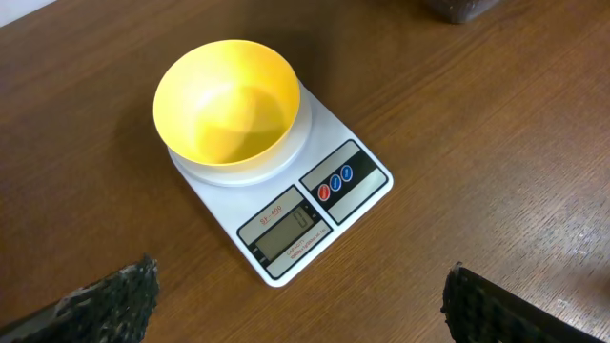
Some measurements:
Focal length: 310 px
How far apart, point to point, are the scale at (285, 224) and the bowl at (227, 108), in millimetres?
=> 124 millimetres
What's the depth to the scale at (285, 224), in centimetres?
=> 27.7 centimetres
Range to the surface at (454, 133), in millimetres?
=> 331 millimetres
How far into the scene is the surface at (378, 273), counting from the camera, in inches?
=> 11.0 inches
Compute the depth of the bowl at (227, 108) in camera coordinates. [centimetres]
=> 29.7 centimetres
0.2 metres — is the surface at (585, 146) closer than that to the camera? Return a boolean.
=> false
